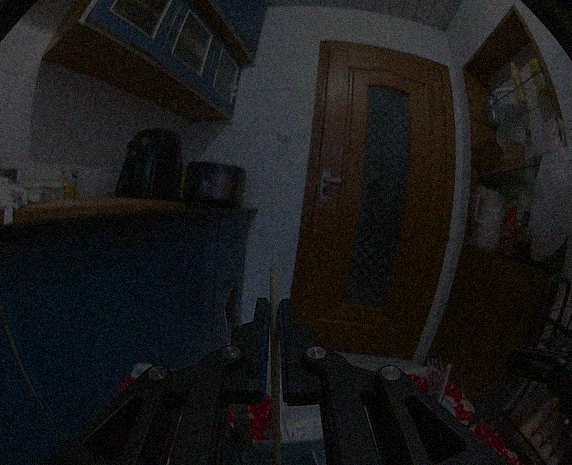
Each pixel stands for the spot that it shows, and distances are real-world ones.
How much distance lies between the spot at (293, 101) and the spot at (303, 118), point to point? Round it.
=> They're about 12 cm apart.
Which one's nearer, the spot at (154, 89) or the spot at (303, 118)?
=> Going with the spot at (154, 89).
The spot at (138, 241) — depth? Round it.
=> It's 51 cm away.
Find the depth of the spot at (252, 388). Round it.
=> Around 7 cm.
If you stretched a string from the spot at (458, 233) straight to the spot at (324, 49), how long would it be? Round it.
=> Looks like 135 cm.
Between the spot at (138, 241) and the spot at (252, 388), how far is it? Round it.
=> Looks like 57 cm.
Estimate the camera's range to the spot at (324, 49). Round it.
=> I'd estimate 115 cm.
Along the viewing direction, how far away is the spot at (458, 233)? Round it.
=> It's 110 cm away.
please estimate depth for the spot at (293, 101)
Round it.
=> Roughly 124 cm from the viewpoint.
